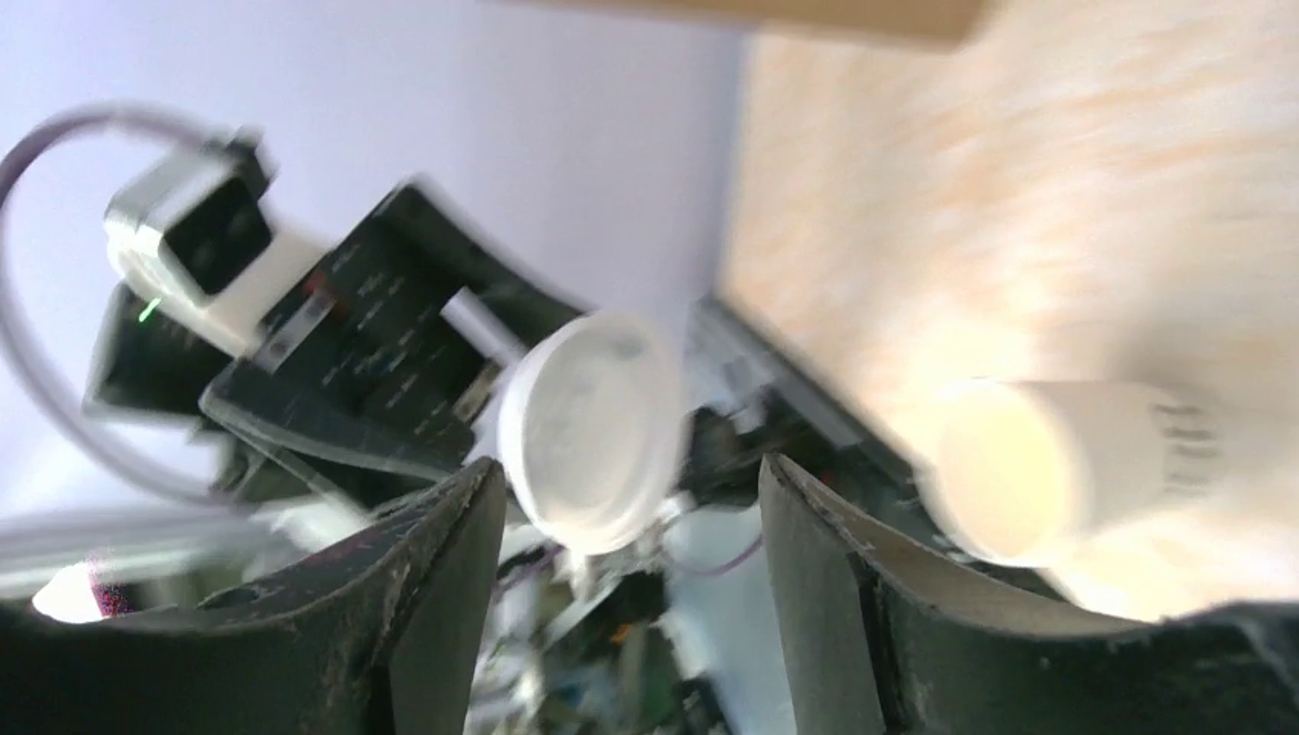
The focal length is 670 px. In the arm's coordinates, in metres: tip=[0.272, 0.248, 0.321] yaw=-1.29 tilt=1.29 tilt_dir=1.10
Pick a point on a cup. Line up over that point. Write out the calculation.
Cup: at (1066, 458)
Going straight down, the gripper lands: right of the image
Offset right in the image ≈ -0.050 m
Offset up in the image ≈ -0.035 m
Image right, in the arm's axes = (cos(yaw), sin(yaw)) = (cos(-1.29), sin(-1.29)) = (0.277, -0.961)
Image up, in the arm's axes = (-sin(yaw), cos(yaw)) = (0.961, 0.277)
Move = offset right × image right + offset up × image up = -0.050 × (0.277, -0.961) + (-0.035) × (0.961, 0.277) = (-0.047, 0.038) m
Goal = tip + move = (0.272, 0.248) + (-0.047, 0.038) = (0.225, 0.286) m
Length of the move = √((-0.047)² + 0.038²) = 0.060 m
Already lined up (within 0.02 m)? 0.060 ≥ 0.02, so no
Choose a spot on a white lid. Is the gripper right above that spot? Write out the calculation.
White lid: at (593, 405)
Going straight down, the gripper lands: right of the image
Offset right in the image ≈ -0.106 m
Offset up in the image ≈ -0.009 m
Image right, in the arm's axes = (cos(yaw), sin(yaw)) = (cos(-1.29), sin(-1.29)) = (0.277, -0.961)
Image up, in the arm's axes = (-sin(yaw), cos(yaw)) = (0.961, 0.277)
Move = offset right × image right + offset up × image up = -0.106 × (0.277, -0.961) + (-0.009) × (0.961, 0.277) = (-0.038, 0.099) m
Goal = tip + move = (0.272, 0.248) + (-0.038, 0.099) = (0.234, 0.347) m
Length of the move = √((-0.038)² + 0.099²) = 0.106 m
Lined up (within 0.02 m)? 0.106 ≥ 0.02, so no
